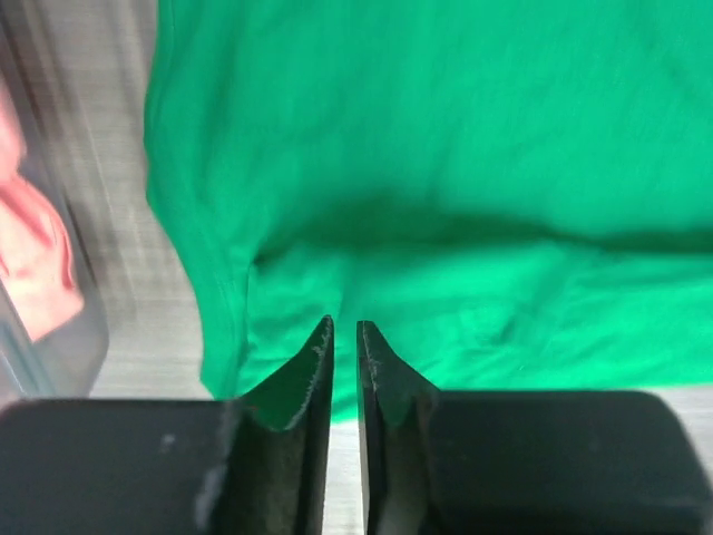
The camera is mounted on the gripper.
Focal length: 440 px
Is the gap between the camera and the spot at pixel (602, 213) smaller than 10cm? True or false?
False

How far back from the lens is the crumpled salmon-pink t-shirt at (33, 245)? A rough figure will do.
Approximately 21cm

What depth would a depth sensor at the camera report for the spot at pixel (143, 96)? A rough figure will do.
Approximately 19cm

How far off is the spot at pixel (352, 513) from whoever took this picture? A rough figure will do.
Approximately 37cm

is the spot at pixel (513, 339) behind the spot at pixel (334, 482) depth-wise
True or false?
False

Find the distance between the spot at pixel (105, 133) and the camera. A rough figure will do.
Approximately 20cm

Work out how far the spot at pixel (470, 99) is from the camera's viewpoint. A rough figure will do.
Approximately 19cm

